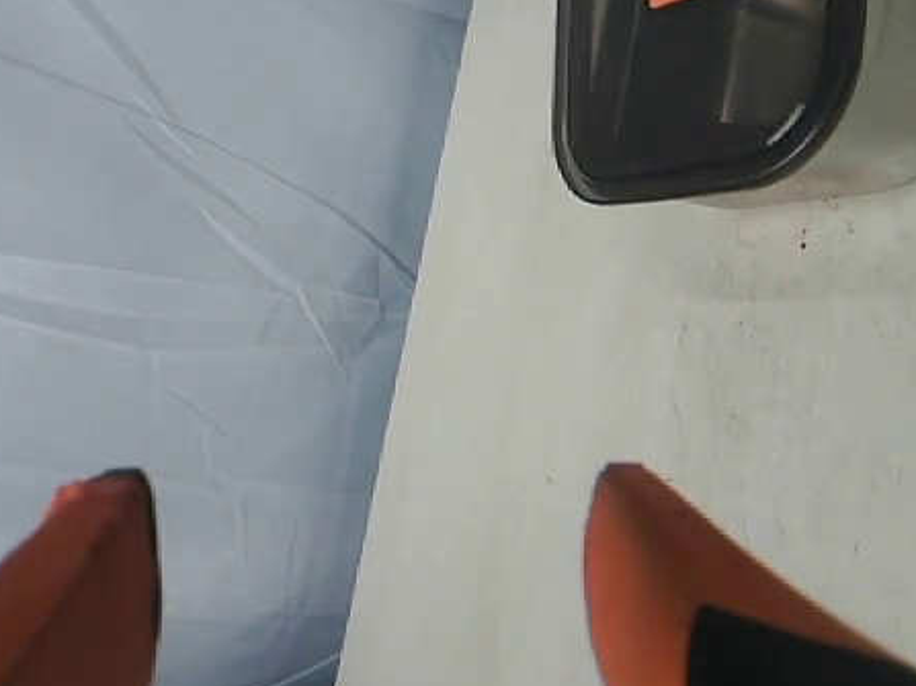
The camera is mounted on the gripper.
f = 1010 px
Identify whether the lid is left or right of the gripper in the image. right
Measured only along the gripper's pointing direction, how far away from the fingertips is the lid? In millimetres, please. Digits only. 292
